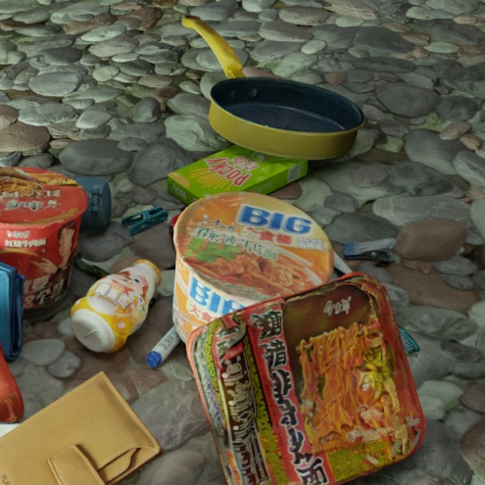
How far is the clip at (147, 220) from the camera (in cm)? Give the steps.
Edges: (123, 226), (166, 210)
Actual size: about 5.4 cm
Size in pixels = sqrt((166 - 123)^2 + (226 - 210)^2) = 46 px
Focal length: about 900 px
Distance from the camera = focal length * actual size / size in pixels = 900 * 5.4 / 46 = 105.7 cm
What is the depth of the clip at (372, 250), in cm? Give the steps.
Edges: (342, 251), (393, 250)
Actual size: about 5.5 cm
Size in pixels = sqrt((393 - 342)^2 + (251 - 250)^2) = 51 px
Distance from the camera = focal length * actual size / size in pixels = 900 * 5.5 / 51 = 97.1 cm
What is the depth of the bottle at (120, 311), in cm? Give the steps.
Edges: (155, 265), (80, 343)
Actual size: about 10.9 cm
Size in pixels = sqrt((155 - 80)^2 + (343 - 265)^2) = 108 px
Distance from the camera = focal length * actual size / size in pixels = 900 * 10.9 / 108 = 90.8 cm
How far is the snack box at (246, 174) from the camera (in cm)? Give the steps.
Edges: (167, 180), (308, 162)
Actual size: about 17.5 cm
Size in pixels = sqrt((308 - 167)^2 + (180 - 162)^2) = 142 px
Distance from the camera = focal length * actual size / size in pixels = 900 * 17.5 / 142 = 110.9 cm
